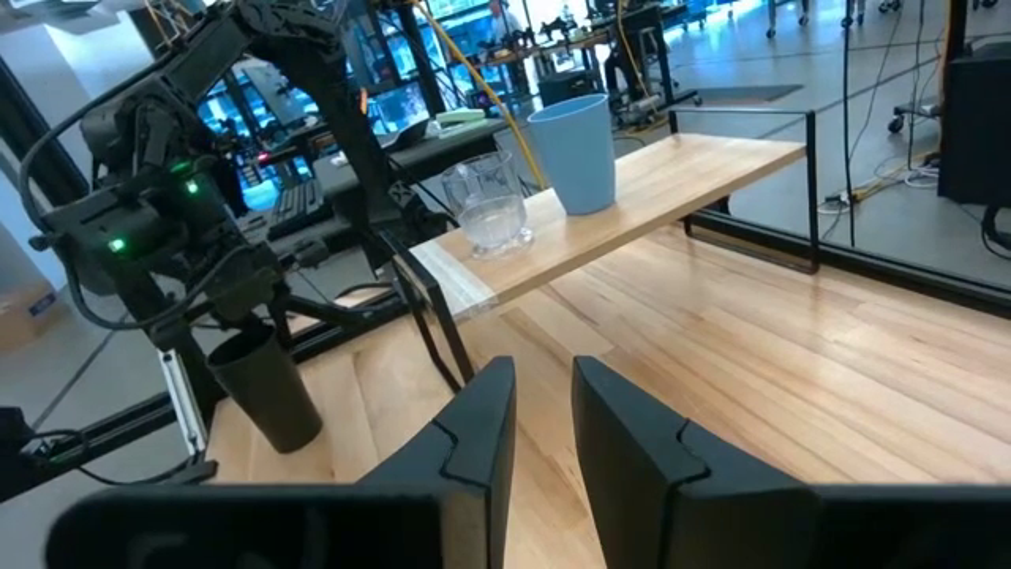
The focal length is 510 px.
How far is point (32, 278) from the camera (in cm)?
405.4
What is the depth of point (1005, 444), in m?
0.34
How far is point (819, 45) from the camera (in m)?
4.14
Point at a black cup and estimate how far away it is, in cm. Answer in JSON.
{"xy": [264, 388], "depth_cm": 54.8}
